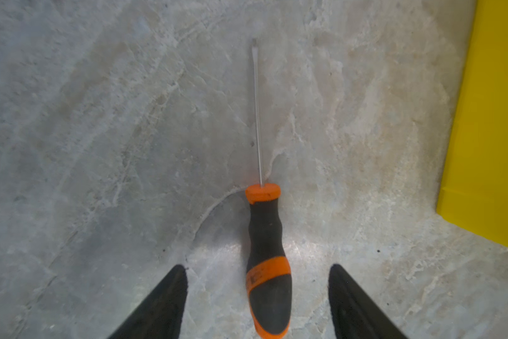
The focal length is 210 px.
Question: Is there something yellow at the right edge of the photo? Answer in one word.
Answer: Yes

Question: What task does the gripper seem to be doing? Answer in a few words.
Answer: Picking up a screwdriver

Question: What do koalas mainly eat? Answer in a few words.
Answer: Eucalyptus leaves

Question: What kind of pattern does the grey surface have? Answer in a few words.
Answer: Marble-like veins

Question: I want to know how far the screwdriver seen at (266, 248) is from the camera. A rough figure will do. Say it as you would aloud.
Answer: eleven centimetres

